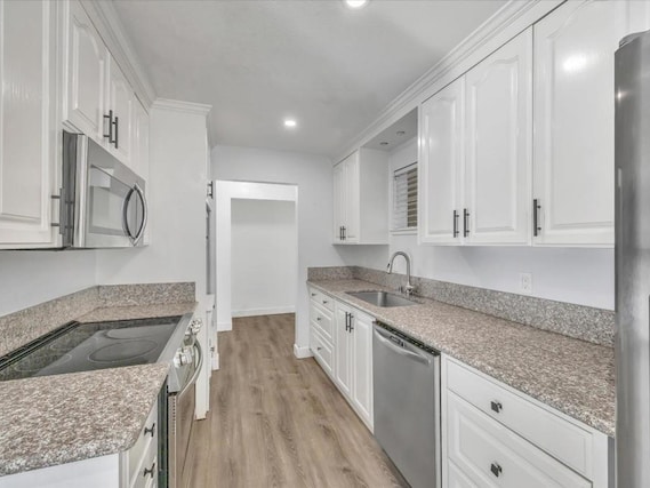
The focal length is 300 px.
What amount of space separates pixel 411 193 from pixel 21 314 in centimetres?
265

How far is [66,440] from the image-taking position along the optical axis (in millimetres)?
661

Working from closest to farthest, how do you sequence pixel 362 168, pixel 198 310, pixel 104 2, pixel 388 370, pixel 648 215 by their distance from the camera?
1. pixel 648 215
2. pixel 104 2
3. pixel 388 370
4. pixel 198 310
5. pixel 362 168

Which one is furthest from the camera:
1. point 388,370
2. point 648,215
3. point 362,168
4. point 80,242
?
point 362,168

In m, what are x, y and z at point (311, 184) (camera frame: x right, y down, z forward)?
(-0.16, -0.70, 3.51)

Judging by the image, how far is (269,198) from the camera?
4.74m

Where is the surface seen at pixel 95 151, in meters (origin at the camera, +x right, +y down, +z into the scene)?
(-0.86, -0.34, 1.10)

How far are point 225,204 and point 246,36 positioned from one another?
293 centimetres

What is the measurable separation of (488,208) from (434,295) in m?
1.00

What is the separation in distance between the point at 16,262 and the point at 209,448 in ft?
5.08

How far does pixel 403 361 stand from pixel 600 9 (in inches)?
64.4

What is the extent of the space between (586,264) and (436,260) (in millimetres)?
1034

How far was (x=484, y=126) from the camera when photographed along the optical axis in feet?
4.95

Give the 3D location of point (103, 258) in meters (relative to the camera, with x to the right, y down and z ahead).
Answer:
(-1.59, 0.11, 2.11)

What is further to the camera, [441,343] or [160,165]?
[160,165]

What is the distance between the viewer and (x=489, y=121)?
1486 millimetres

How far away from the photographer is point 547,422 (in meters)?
0.92

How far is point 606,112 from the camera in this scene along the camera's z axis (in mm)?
1033

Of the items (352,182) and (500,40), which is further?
(352,182)

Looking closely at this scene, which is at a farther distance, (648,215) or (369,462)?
(369,462)

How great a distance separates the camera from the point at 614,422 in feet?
2.52

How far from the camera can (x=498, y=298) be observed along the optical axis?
5.79 ft

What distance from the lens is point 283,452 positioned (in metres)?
1.93
